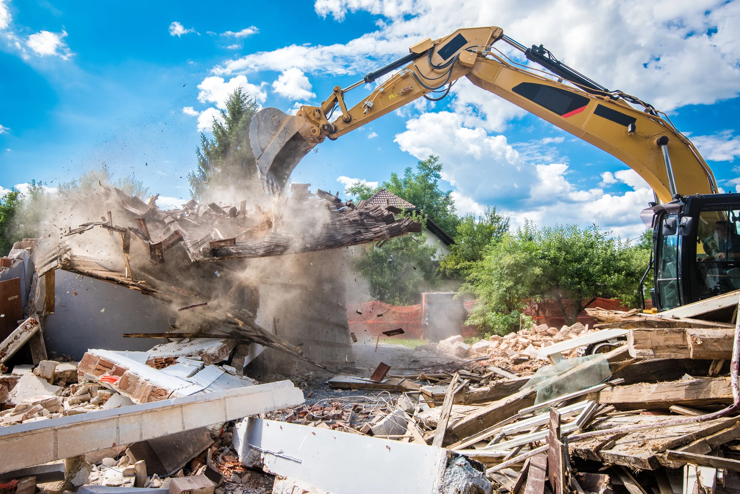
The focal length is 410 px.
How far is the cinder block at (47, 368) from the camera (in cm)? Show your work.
Edges: (34, 369), (53, 377)
True span ≈ 30.2 cm
Span in the image = √((53 - 34)² + (377 - 369)²) = 21 px
Depth = focal length × true span / span in the image = 410 × 30.2 / 21 = 589.6 cm
